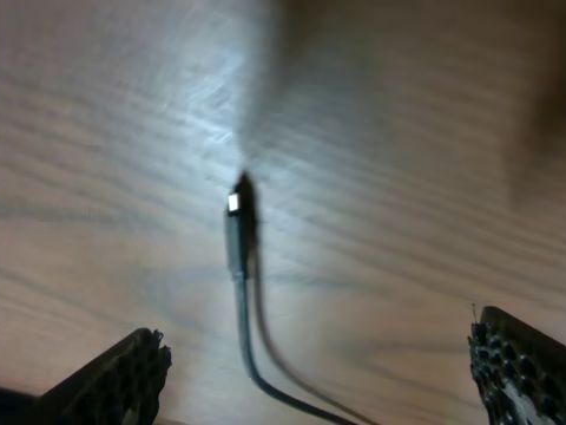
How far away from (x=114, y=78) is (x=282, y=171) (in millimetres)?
54

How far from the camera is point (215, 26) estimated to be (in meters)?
0.096

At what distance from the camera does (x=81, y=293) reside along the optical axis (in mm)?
180

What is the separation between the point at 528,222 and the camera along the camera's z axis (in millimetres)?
116

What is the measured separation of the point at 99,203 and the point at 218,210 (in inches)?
1.76

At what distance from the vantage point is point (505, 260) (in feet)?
0.417

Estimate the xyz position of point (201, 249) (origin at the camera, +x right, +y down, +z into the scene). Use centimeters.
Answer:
(-3.1, 1.4, 14.8)

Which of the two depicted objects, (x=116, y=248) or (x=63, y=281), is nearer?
(x=116, y=248)

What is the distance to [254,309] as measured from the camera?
16.7cm

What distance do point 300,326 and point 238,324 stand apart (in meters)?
0.028

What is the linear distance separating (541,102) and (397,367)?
0.437 feet

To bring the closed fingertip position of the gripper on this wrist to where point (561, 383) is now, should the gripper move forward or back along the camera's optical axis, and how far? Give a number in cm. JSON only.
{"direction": "back", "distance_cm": 3.7}

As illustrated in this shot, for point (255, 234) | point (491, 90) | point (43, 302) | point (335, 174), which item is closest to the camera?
point (491, 90)

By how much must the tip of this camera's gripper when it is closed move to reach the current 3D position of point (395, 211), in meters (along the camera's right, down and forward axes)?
(0.031, -0.035, 0.027)

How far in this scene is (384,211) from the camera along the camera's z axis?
0.403 ft

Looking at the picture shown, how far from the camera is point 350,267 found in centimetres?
14.1

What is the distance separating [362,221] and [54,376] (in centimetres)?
22.5

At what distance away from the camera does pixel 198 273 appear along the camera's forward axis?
0.516 feet

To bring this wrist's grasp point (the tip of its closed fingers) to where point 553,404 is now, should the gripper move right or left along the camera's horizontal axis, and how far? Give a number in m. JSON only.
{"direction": "right", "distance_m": 0.039}

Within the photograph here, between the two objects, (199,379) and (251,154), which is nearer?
(251,154)

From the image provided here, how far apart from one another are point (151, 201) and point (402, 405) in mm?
166

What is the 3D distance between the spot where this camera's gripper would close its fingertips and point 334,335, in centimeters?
8.0

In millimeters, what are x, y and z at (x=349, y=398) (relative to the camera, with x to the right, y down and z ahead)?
(36, 100, 204)

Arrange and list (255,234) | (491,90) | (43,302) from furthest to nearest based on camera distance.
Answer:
(43,302)
(255,234)
(491,90)

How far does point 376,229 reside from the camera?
0.420 feet

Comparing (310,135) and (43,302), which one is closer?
(310,135)

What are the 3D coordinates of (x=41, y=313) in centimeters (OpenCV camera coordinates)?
(-12.0, 5.0, 19.7)
